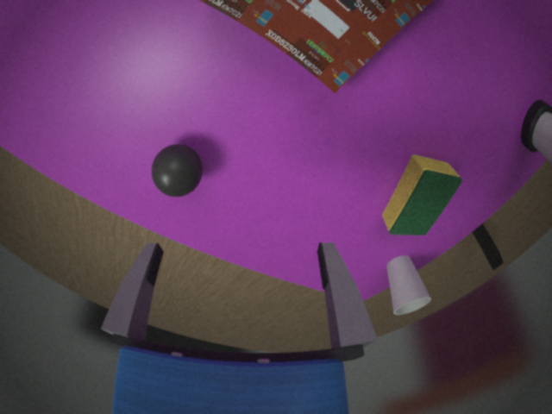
(1) Given the sponge at (420,196) and the ball at (177,170), return the one farther from the camera.
Solution: the sponge
(2) From where this photo was taken, how far away is the cup at (405,286)? (Unit: cm)
Solution: 34.1cm
(3) How much distance lies between the cup at (405,286) and the sponge at (420,196), point to point? (Unit: cm)
Solution: 19.6cm
